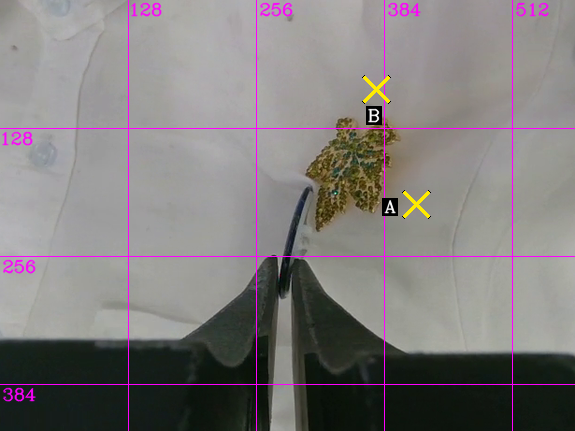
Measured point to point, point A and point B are 5 centimeters apart.
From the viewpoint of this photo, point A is 18 centimeters away.
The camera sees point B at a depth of 18 centimeters.
